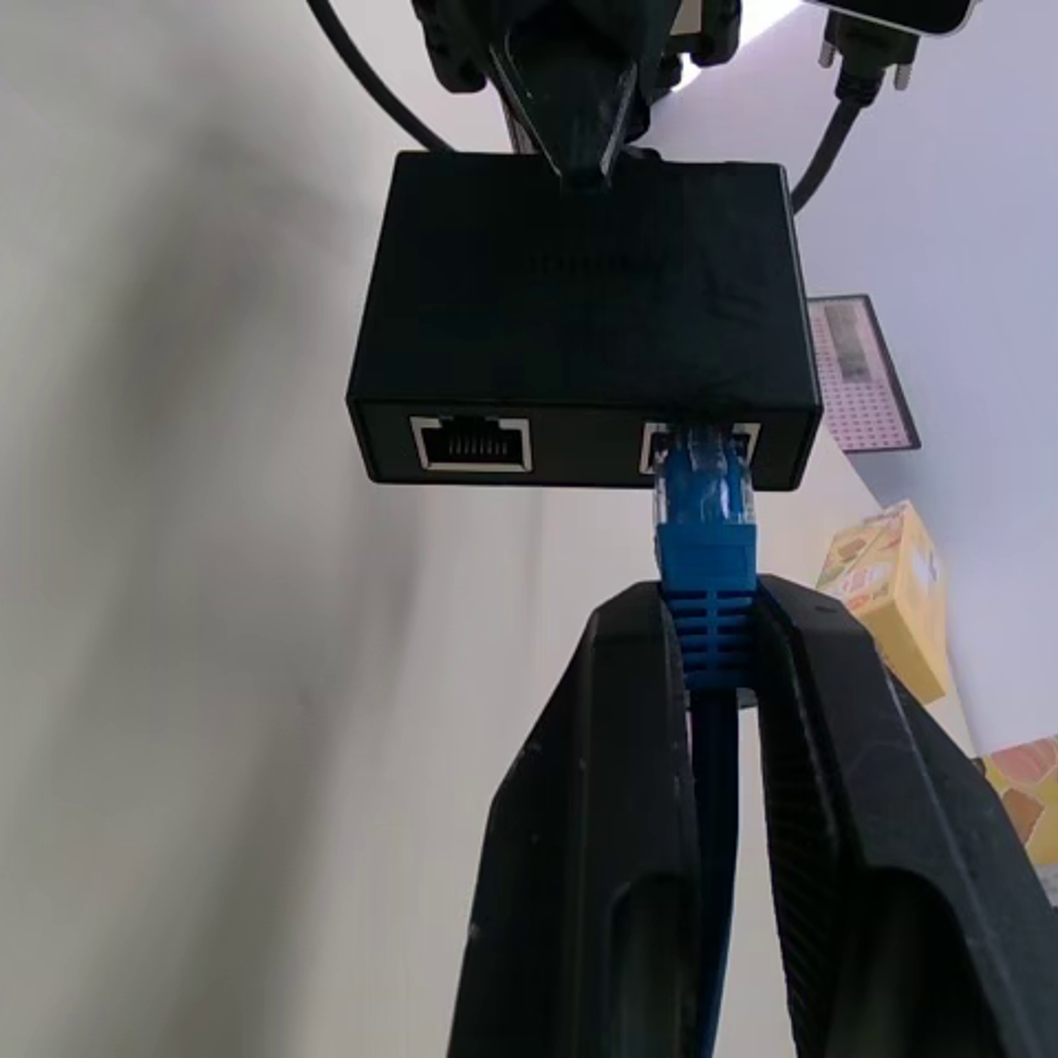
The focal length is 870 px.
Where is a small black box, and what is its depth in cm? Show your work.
Location: (545, 325)
Edge pixels: (364, 316), (807, 327)
Apparent size = √((807 - 364)² + (327 - 316)²) = 443 px
True size ≈ 6.3 cm
Depth = focal length · true size / apparent size = 870 · 6.3 / 443 = 12.4 cm
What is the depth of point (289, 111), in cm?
28.6
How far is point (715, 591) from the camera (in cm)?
9.7
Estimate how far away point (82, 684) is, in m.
0.151
